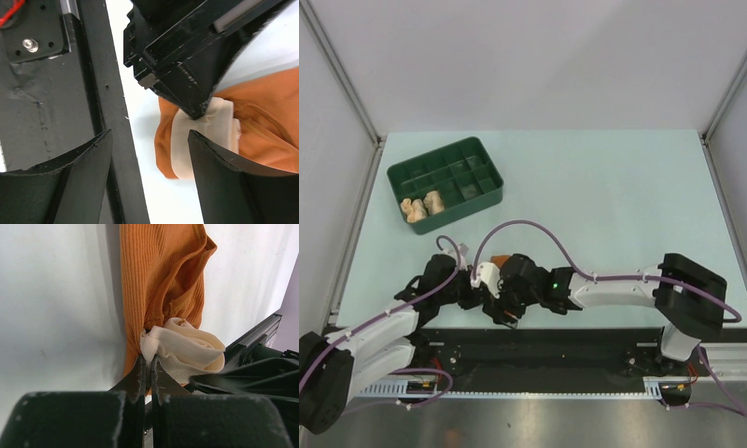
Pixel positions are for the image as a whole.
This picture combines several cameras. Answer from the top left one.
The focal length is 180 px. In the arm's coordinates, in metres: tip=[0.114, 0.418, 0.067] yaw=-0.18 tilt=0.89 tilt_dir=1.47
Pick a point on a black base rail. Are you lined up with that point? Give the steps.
Black base rail: pixel (107, 93)
Going straight down, the gripper lands at: (153, 126)
Gap right in the picture ≈ -0.056 m
Gap up in the picture ≈ 0.039 m
Picture right, in the arm's axes = (cos(yaw), sin(yaw)) = (cos(-0.18), sin(-0.18)) = (0.984, -0.179)
Picture up, in the arm's axes = (-sin(yaw), cos(yaw)) = (0.179, 0.984)
Move = gap right × picture right + gap up × picture up = -0.056 × (0.984, -0.179) + 0.039 × (0.179, 0.984) = (-0.048, 0.048) m
Goal = tip + move = (0.114, 0.418) + (-0.048, 0.048) = (0.066, 0.466) m
Distance to move = √((-0.048)² + 0.048²) = 0.068 m
Lined up (within 0.02 m)? 0.068 ≥ 0.02, so no
